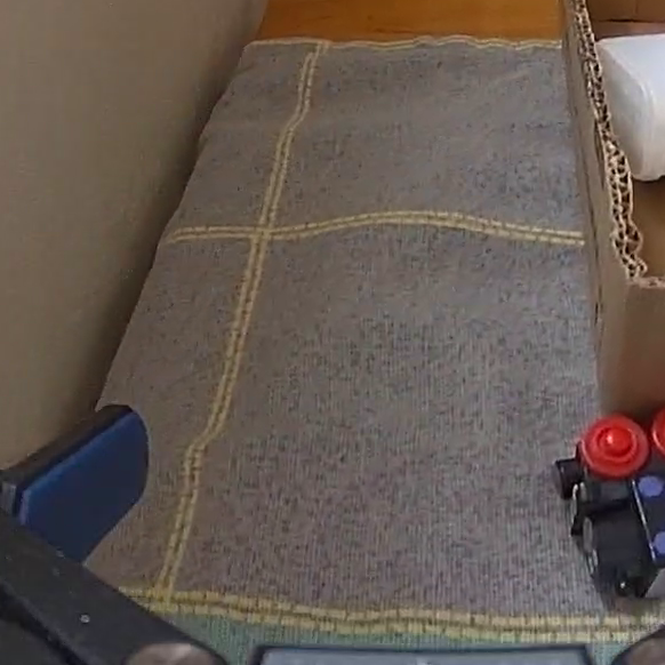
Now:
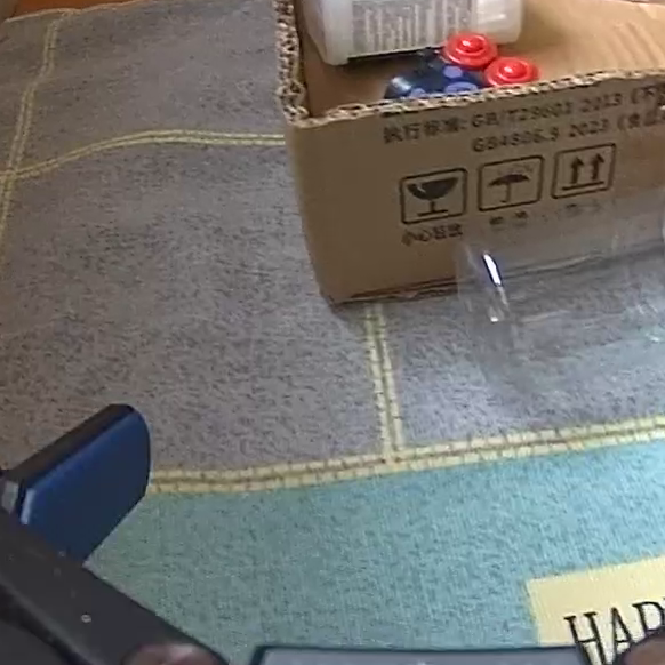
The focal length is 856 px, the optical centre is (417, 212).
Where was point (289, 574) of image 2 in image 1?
out of view
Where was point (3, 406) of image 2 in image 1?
[252, 510]
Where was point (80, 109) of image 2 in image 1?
[342, 168]
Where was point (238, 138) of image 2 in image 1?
[520, 233]
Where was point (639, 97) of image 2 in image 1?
out of view
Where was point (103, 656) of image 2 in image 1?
on the gripper
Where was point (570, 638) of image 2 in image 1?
out of view
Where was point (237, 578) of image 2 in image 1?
out of view
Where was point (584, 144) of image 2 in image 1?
out of view
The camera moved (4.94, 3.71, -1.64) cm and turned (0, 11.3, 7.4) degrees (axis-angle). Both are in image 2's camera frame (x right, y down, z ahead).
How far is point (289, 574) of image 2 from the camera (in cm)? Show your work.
Same point in image 1: out of view, so can't triangulate
Depth by eye ≈ 21.5 cm
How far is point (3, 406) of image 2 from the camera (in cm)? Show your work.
Same point in image 1: (252, 510)
Lens distortion: too large to triangulate
Depth by eye ≈ 25.0 cm
